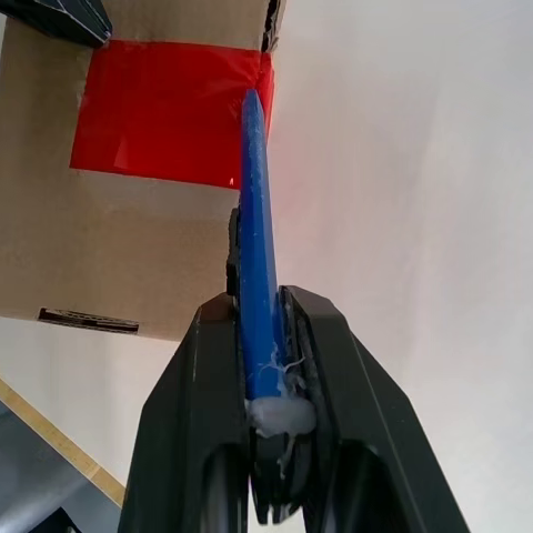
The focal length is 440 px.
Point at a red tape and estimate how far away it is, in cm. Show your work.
Pixel: (160, 108)
Edges: (165, 178), (182, 44)
Span in the image = sqrt((182 - 165)^2 + (178 - 44)^2) = 135 px
Physical span ≈ 4.4 cm
Depth = focal length * physical span / span in the image = 440 * 4.4 / 135 = 14.3 cm
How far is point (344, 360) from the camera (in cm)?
6.8
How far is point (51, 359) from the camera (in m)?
0.206
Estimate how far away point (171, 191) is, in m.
0.140
